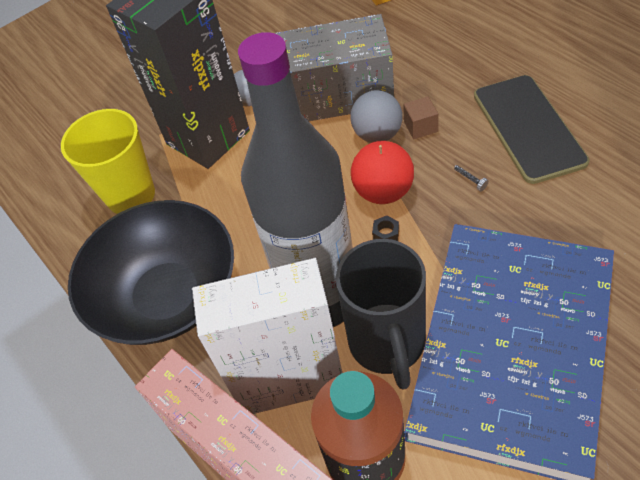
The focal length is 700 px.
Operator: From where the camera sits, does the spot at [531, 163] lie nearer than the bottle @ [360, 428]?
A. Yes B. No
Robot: B
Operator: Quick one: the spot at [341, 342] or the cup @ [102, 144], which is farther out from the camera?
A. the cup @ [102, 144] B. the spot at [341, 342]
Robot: A
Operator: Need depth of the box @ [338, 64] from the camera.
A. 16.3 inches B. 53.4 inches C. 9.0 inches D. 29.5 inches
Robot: D
